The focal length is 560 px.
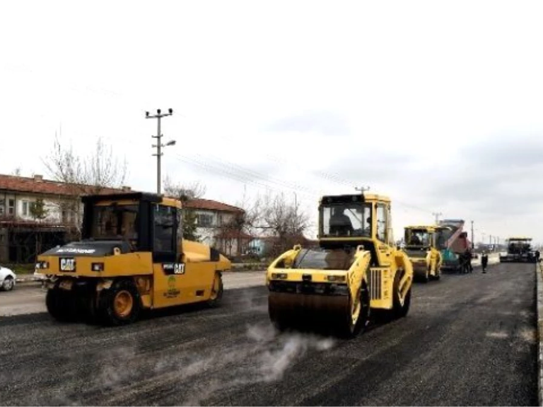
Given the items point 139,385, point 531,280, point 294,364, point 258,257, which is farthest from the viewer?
point 258,257

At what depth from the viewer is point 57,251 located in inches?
473

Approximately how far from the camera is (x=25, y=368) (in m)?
7.64

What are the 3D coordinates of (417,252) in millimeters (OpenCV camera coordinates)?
(6722, 2256, 25551)

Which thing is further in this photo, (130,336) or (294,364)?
(130,336)

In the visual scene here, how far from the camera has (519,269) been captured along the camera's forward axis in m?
38.1

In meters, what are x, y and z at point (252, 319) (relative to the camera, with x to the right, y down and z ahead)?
(-0.42, 2.59, 12.34)

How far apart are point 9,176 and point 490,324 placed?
45.9 meters

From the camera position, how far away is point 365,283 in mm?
10648

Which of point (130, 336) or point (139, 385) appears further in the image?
point (130, 336)

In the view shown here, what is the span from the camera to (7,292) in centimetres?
2018

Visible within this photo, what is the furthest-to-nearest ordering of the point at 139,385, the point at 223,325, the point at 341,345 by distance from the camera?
the point at 223,325
the point at 341,345
the point at 139,385

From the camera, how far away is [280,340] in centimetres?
966

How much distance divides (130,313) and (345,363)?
574cm

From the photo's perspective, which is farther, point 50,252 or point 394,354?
point 50,252

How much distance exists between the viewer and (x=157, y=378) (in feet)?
22.9

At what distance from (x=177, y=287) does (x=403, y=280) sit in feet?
17.5

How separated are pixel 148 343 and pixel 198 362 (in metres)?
1.82

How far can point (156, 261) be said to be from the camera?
41.7 feet

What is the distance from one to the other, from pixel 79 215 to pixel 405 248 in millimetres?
20574

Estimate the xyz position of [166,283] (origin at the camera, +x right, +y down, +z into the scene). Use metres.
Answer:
(-2.45, 1.87, 13.02)

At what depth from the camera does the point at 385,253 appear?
11.8 m

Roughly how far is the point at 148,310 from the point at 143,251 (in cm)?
201
